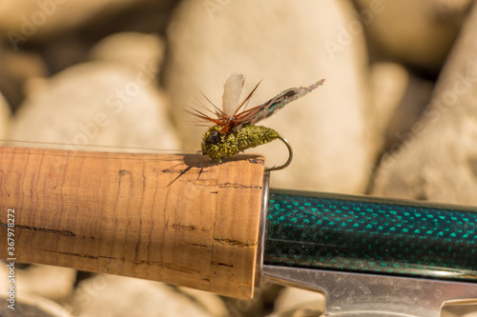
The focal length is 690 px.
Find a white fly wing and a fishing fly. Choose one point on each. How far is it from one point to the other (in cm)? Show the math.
White fly wing: pixel (232, 93), depth: about 12.8 cm
Fishing fly: pixel (243, 120), depth: about 12.8 cm
Gap across the image: about 0.5 cm
Depth gap = 12.8 - 12.8 = 0.0 cm
Total distance = sqrt(gap across the image^2 + depth gap^2) = sqrt(0.5^2 + 0.0^2) = 0.5 cm
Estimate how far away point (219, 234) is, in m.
0.122
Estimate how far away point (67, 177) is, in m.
0.127
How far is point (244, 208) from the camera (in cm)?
12.1
